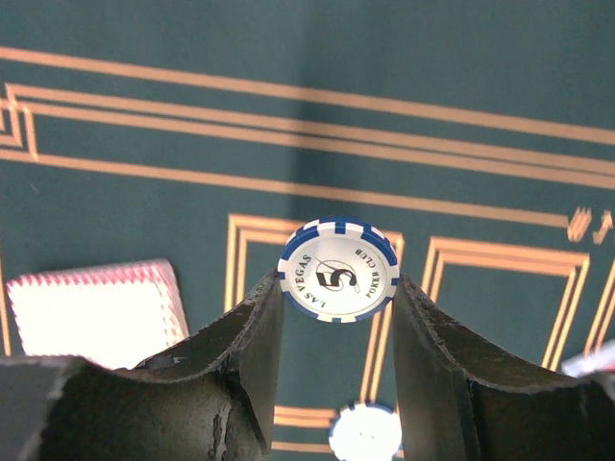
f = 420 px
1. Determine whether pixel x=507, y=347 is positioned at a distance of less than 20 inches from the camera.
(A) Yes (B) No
A
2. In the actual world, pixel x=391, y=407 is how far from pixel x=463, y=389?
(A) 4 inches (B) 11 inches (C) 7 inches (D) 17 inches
C
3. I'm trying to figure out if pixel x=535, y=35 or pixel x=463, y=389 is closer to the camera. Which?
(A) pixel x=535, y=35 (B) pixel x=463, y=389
B
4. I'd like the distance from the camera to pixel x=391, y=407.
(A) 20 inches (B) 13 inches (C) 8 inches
C
